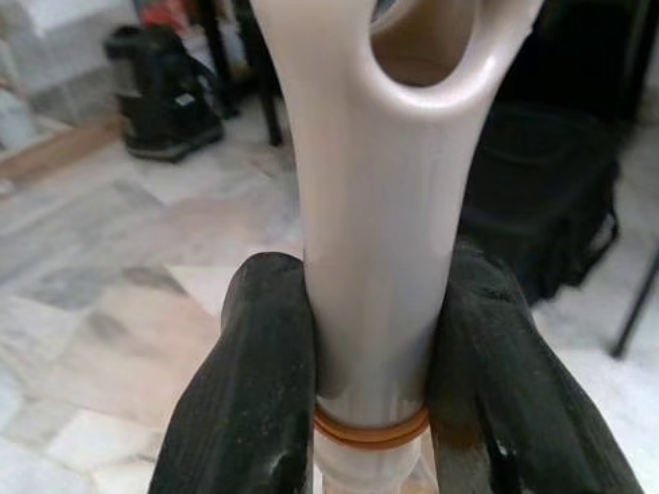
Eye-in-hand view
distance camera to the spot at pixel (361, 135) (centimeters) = 6
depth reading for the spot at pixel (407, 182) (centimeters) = 6
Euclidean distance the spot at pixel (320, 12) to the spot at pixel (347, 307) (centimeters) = 4
